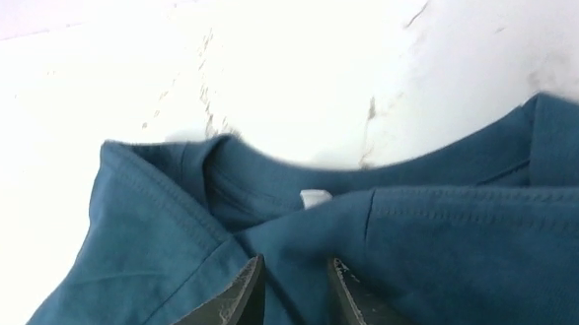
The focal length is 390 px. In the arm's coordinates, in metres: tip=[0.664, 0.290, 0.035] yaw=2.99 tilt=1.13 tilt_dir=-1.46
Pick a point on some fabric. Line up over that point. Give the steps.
Fabric: pixel (485, 234)
Spot straight below the gripper: (297, 267)
Offset right in the picture ≈ 0.068 m
Offset up in the picture ≈ 0.007 m
Picture right, in the arm's axes = (cos(yaw), sin(yaw)) = (cos(2.99), sin(2.99)) = (-0.989, 0.151)
Picture up, in the arm's axes = (-sin(yaw), cos(yaw)) = (-0.151, -0.989)
Move = offset right × picture right + offset up × picture up = 0.068 × (-0.989, 0.151) + 0.007 × (-0.151, -0.989) = (-0.068, 0.003) m
New position = tip + move = (0.664, 0.290) + (-0.068, 0.003) = (0.596, 0.293) m
Length of the move = √((-0.068)² + 0.003²) = 0.068 m
Lined up before moving (within 0.02 m)? 0.068 ≥ 0.02, so no
